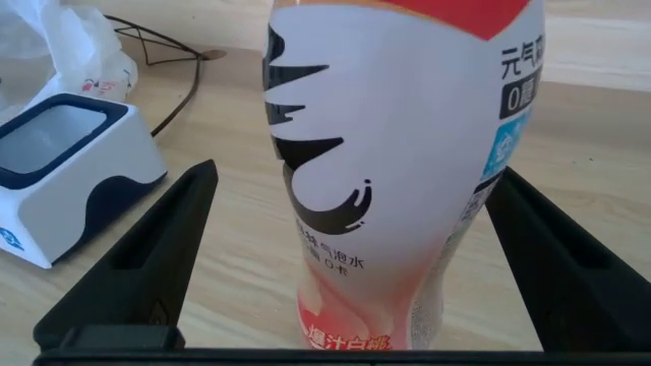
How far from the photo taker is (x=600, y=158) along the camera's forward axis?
0.28 m

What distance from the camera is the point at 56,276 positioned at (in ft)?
0.71

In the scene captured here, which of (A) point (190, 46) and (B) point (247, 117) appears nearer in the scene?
(B) point (247, 117)

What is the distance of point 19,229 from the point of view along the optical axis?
19.6cm

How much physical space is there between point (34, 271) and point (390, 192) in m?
0.26

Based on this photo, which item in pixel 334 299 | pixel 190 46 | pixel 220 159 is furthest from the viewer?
pixel 190 46

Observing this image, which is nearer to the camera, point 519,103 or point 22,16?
point 519,103

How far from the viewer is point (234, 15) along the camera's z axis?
0.49 m

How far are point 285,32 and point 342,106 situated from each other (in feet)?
0.06

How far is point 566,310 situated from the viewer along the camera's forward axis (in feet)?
0.25

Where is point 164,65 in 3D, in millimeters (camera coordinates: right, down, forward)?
(-241, -177, 502)

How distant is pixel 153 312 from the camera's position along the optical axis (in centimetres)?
7.4

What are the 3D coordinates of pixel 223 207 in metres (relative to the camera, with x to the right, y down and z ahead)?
(-0.079, 0.019, 0.261)

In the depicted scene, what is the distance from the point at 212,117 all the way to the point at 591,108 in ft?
1.31

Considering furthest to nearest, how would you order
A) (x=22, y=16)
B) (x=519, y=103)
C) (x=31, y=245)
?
(x=22, y=16) > (x=31, y=245) > (x=519, y=103)

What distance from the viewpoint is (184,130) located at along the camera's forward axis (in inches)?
13.91

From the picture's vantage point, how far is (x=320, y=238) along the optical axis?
0.09 m

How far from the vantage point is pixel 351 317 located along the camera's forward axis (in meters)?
0.12

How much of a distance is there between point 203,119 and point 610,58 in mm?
438

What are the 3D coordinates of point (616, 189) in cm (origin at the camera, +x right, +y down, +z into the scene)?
(22.3, 0.5, 25.5)

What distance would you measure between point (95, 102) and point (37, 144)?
2.00 inches

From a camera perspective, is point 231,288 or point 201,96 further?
point 201,96

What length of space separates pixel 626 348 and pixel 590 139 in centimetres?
31.3
